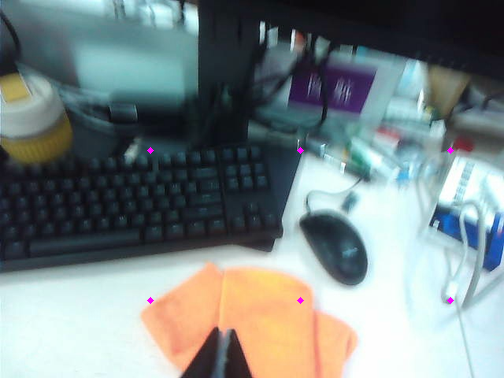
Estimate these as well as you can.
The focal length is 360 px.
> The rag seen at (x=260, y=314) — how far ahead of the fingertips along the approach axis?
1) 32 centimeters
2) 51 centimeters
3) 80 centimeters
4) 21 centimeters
4
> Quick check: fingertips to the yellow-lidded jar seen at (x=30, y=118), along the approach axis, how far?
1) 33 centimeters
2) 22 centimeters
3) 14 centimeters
1
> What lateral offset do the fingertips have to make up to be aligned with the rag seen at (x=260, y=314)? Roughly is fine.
Right by 1 centimeter.
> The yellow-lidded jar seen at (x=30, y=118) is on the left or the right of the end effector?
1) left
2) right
1
